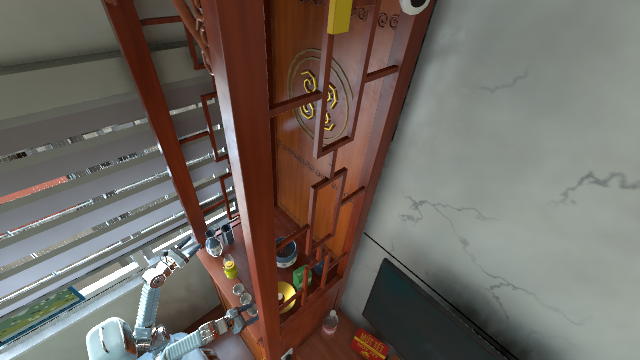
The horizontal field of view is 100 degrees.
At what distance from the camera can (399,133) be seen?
943 millimetres

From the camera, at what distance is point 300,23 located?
40.61 inches

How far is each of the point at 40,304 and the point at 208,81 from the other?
4.242 ft

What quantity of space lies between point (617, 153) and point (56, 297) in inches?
82.85

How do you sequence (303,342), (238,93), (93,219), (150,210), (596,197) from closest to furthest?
(238,93)
(596,197)
(93,219)
(150,210)
(303,342)

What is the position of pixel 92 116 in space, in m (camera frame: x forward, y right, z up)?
(0.997, -0.836, 0.233)

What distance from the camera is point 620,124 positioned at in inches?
21.46

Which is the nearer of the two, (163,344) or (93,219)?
(93,219)

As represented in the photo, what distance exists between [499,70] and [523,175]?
0.28m

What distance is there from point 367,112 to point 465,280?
719 mm

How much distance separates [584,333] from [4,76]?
5.866 ft

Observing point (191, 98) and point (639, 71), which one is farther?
point (191, 98)

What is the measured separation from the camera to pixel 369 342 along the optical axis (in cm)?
159.2

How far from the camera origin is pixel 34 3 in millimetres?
770

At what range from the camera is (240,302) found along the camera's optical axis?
4.654 ft

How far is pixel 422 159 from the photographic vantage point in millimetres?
920

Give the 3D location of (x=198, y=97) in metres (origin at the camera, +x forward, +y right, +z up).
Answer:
(1.234, -0.553, 0.375)

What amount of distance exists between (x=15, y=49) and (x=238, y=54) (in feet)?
2.89

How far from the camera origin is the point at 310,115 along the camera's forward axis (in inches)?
47.82

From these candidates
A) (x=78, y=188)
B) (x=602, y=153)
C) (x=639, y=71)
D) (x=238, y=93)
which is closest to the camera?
(x=238, y=93)

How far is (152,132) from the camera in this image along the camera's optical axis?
1.17 metres

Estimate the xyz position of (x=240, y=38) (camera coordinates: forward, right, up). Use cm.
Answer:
(39.4, -11.6, 20.6)

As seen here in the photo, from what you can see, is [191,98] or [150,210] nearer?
[191,98]
